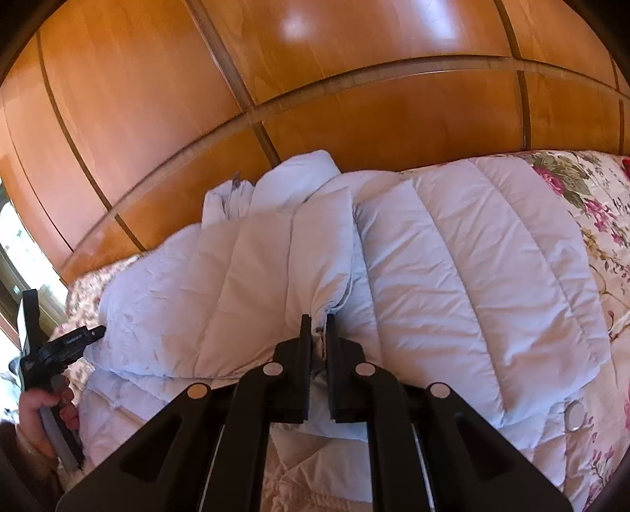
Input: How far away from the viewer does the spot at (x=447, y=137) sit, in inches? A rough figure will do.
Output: Around 10 inches
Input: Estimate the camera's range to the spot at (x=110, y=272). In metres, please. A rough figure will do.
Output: Around 0.47 metres
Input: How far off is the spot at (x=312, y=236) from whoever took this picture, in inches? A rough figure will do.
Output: Around 6 inches
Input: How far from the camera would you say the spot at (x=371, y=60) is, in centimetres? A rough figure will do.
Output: Around 21 centimetres
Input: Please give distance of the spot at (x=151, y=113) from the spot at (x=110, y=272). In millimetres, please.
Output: Around 428 millimetres
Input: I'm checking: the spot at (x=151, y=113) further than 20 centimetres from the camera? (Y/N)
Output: Y
